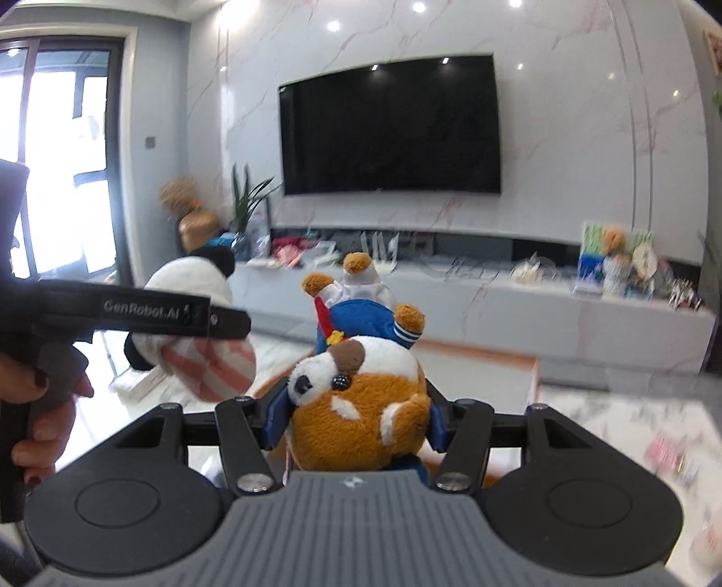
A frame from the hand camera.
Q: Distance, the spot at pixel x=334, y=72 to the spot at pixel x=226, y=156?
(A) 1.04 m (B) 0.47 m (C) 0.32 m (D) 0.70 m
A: A
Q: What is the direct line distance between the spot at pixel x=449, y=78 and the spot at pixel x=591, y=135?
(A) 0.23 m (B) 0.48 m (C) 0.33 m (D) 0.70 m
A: D
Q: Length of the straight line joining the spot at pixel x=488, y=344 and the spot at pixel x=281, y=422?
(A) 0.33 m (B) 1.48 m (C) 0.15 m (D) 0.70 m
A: B
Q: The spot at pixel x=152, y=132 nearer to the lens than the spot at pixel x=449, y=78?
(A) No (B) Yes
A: A
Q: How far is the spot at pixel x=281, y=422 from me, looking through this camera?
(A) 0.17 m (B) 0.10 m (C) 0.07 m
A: B
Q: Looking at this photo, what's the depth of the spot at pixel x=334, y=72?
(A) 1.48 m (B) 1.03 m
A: A
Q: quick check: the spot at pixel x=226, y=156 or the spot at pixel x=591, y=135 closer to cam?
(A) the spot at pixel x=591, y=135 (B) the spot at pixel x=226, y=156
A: A
